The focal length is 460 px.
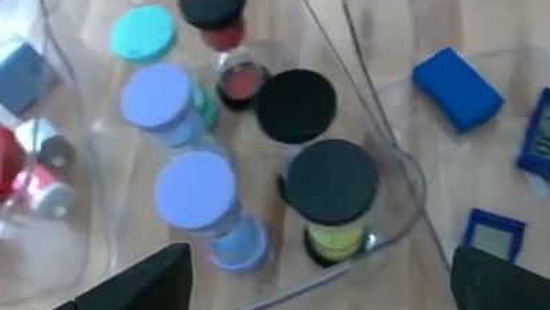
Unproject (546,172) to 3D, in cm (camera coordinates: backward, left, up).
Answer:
(-30.3, -18.3, -1.2)

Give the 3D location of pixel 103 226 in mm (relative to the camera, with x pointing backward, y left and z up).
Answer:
(-357, 135, -56)

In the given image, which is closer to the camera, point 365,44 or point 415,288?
point 415,288

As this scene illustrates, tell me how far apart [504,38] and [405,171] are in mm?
145

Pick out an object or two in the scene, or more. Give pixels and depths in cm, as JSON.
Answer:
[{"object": "grey-blue block", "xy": [16, 75], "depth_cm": 39.9}]

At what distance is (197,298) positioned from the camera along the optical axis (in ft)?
1.037

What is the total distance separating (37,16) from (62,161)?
19.3 centimetres

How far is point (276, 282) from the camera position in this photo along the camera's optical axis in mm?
312

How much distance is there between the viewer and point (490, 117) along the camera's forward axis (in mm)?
343

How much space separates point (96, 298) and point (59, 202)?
1.065 ft

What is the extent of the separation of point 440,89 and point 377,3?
0.392 ft

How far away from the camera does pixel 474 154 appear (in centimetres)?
33.2

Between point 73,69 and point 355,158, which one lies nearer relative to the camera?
point 355,158

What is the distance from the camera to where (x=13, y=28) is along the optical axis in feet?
1.596

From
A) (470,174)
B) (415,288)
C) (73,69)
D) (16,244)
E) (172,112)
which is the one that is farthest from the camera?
(73,69)

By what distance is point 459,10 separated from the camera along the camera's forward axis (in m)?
0.398

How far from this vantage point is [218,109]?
392mm

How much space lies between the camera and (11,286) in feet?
1.128
